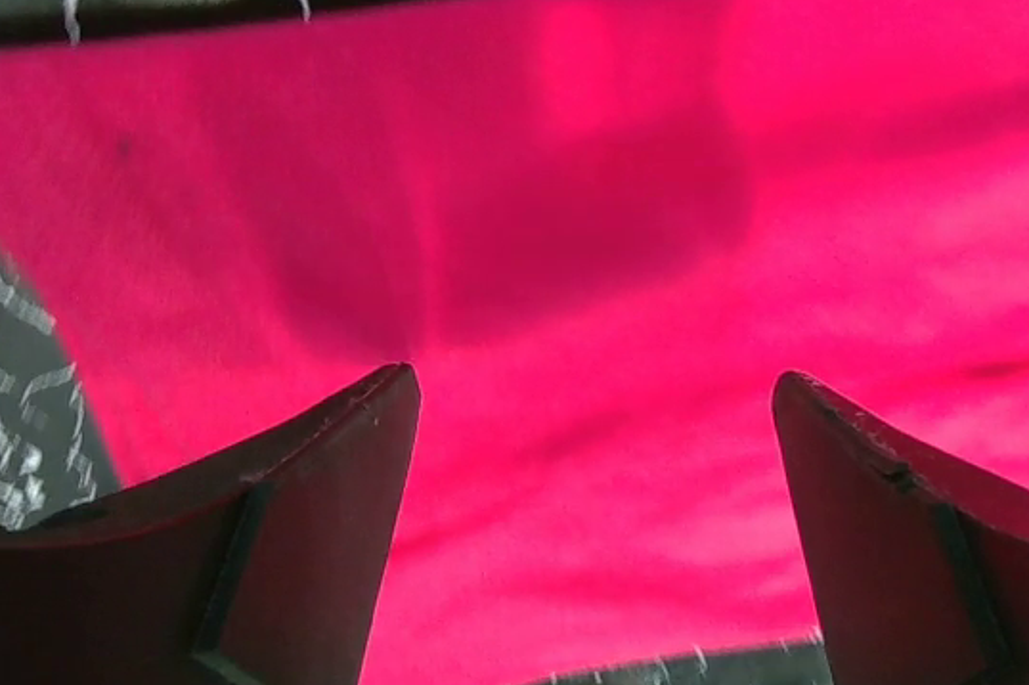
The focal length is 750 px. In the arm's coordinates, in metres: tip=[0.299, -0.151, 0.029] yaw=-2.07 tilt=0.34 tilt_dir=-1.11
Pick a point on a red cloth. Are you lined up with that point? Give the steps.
Red cloth: at (915, 182)
Going straight down, the gripper lands at: (577, 327)
Offset right in the image ≈ 0.075 m
Offset up in the image ≈ 0.030 m
Image right, in the arm's axes = (cos(yaw), sin(yaw)) = (cos(-2.07), sin(-2.07)) = (-0.479, -0.878)
Image up, in the arm's axes = (-sin(yaw), cos(yaw)) = (0.878, -0.479)
Move = offset right × image right + offset up × image up = 0.075 × (-0.479, -0.878) + 0.030 × (0.878, -0.479) = (-0.010, -0.080) m
Goal = tip + move = (0.299, -0.151) + (-0.010, -0.080) = (0.289, -0.231) m
Length of the move = √((-0.010)² + (-0.080)²) = 0.081 m
Lined up (within 0.02 m)? 0.081 ≥ 0.02, so no
